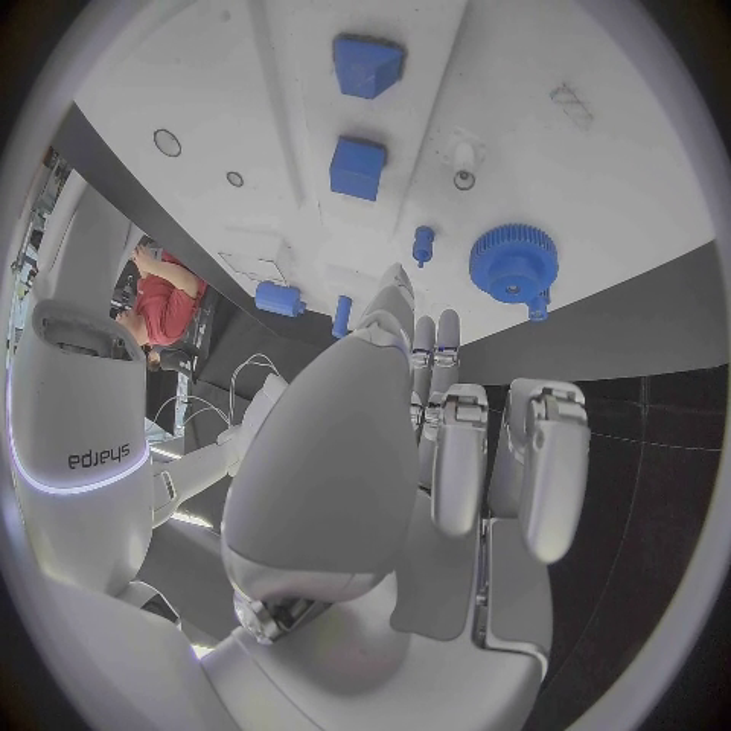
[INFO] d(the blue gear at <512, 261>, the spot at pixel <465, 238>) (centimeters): 3
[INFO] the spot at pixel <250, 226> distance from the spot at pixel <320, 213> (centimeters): 8
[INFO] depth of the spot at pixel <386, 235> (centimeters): 13
